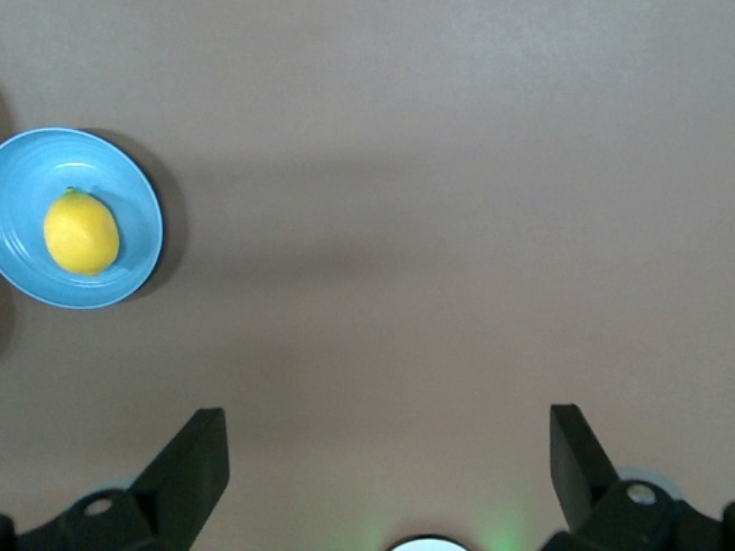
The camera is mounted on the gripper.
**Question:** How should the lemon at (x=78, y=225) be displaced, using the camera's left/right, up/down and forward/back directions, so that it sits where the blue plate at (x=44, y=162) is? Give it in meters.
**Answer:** left: 0.058, up: 0.067, forward: 0.033

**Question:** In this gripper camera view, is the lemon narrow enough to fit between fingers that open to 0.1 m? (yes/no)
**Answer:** yes

